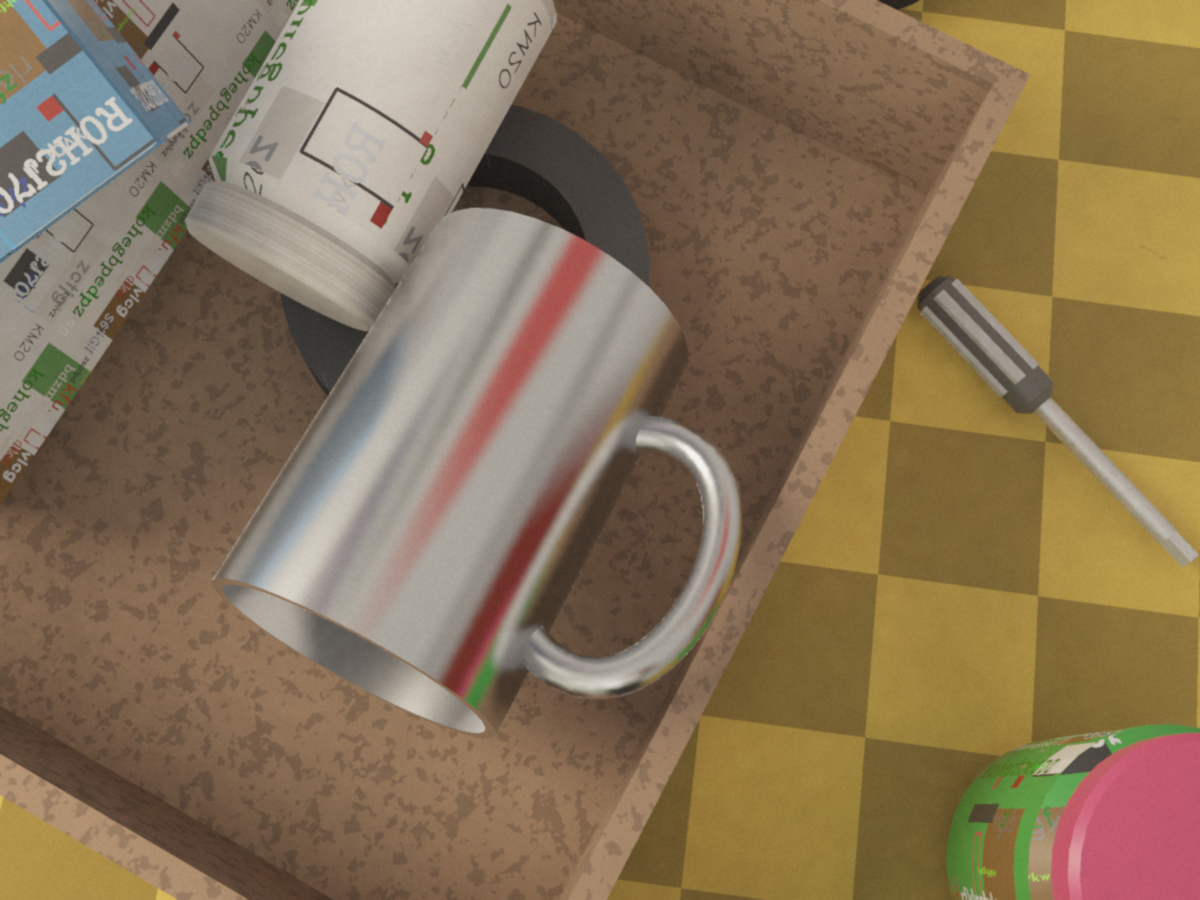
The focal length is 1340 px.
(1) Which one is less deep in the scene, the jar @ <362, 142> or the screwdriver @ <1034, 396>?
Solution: The jar
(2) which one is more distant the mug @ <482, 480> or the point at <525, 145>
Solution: The point at <525, 145>
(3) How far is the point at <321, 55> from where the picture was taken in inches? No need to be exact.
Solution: 14 inches
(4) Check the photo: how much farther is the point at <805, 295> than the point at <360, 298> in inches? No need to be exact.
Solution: 3 inches
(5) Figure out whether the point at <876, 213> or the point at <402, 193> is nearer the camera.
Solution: The point at <402, 193>
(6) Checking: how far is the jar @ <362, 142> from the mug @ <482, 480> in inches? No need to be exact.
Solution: 4 inches
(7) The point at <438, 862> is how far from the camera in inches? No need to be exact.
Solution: 15 inches
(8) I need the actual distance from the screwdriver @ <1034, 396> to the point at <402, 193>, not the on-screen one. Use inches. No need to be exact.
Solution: 8 inches
